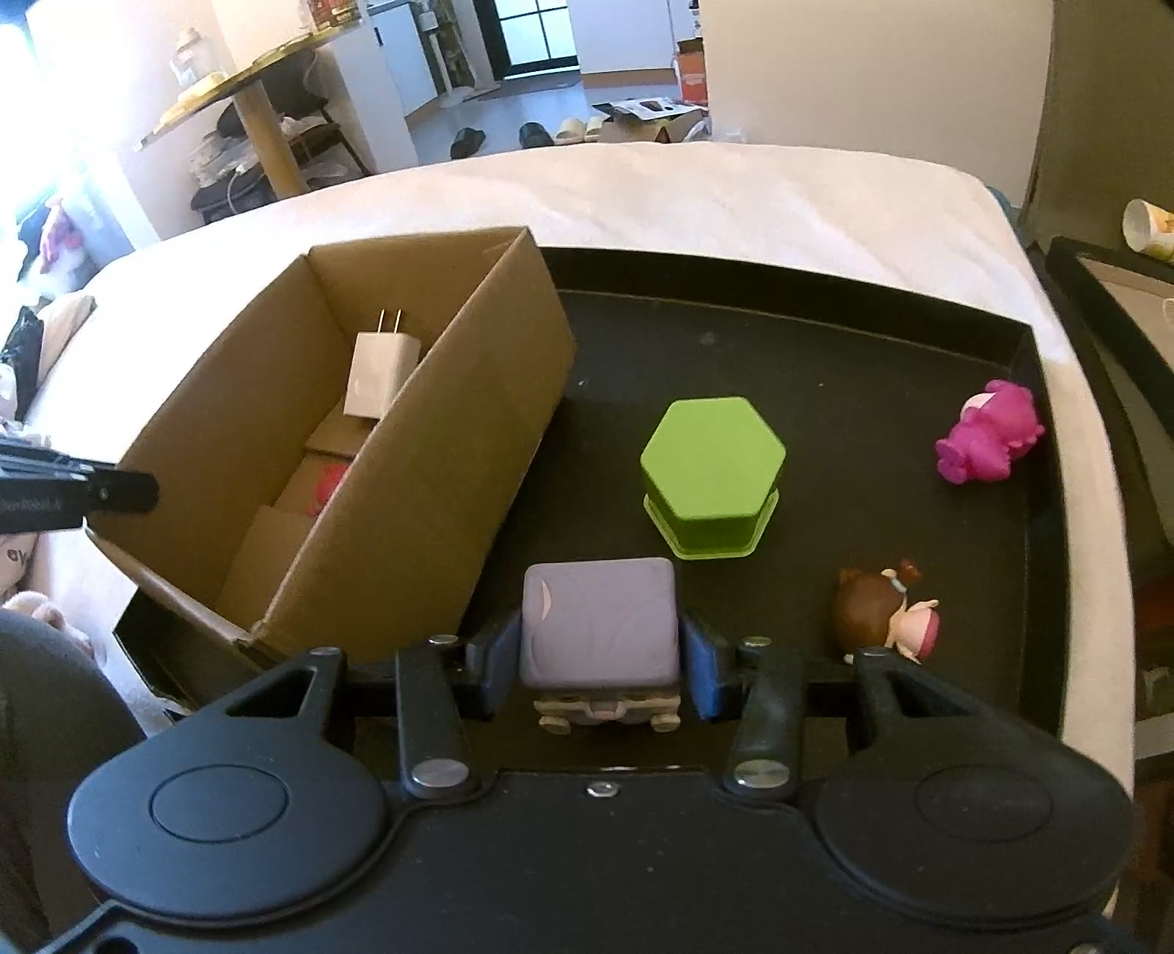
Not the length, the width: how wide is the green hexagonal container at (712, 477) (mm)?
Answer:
52mm wide.
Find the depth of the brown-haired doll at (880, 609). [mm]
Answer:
About 181mm from the camera.
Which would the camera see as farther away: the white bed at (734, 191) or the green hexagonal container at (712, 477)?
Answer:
That would be the white bed.
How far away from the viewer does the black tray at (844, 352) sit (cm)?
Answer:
That's 29.2cm.
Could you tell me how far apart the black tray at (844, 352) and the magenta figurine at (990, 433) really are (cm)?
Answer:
Roughly 10.6cm in a straight line.
